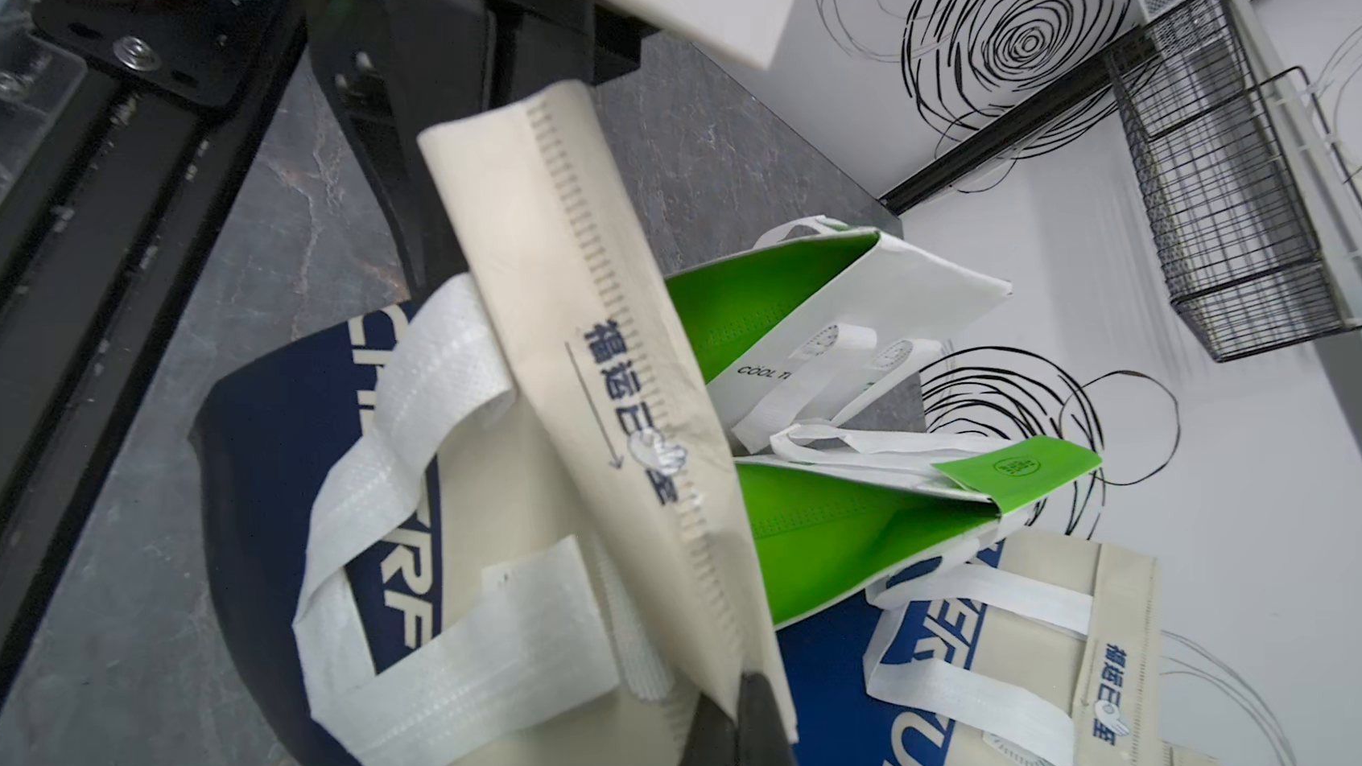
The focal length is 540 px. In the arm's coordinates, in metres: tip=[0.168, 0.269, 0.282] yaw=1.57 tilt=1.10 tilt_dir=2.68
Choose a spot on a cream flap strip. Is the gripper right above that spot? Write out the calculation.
Cream flap strip: pixel (592, 337)
Spot straight below the gripper: (385, 682)
Gap right in the picture ≈ -0.037 m, ignoring height (the point only appears right of the landing spot because of the viewpoint)
Gap up in the picture ≈ 0.053 m
Picture right, in the arm's axes = (cos(yaw), sin(yaw)) = (cos(1.57), sin(1.57)) = (0.001, 1.000)
Picture up, in the arm's axes = (-sin(yaw), cos(yaw)) = (-1.000, 0.001)
Move = gap right × picture right + gap up × picture up = -0.037 × (0.001, 1.000) + 0.053 × (-1.000, 0.001) = (-0.053, -0.037) m
Target = tip + move = (0.168, 0.269) + (-0.053, -0.037) = (0.115, 0.232) m
Distance to move = √((-0.053)² + (-0.037)²) = 0.065 m
Lined up (within 0.02 m)? 0.065 ≥ 0.02, so no
